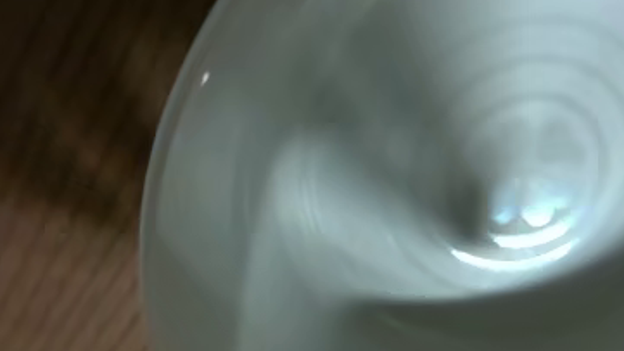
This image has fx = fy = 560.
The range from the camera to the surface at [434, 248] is 4.5 inches.
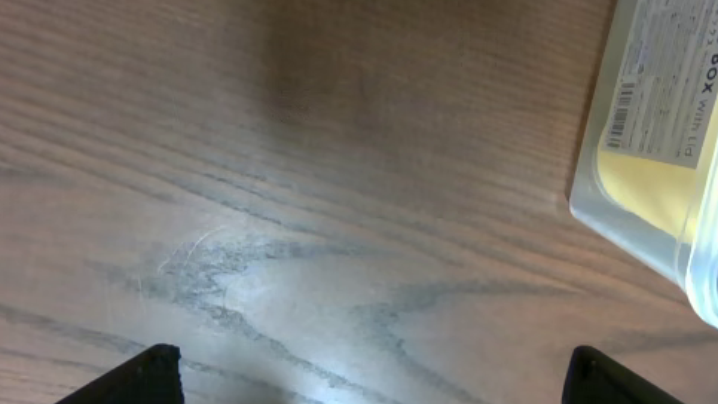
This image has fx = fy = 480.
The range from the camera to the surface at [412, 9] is 8.1 inches.
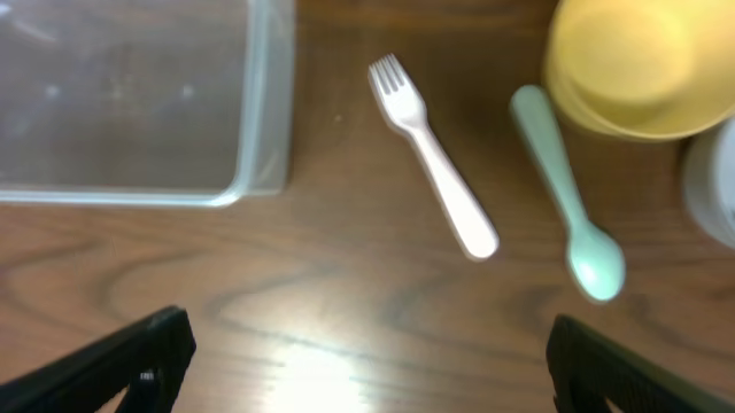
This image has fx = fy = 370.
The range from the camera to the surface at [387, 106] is 10.9 inches.
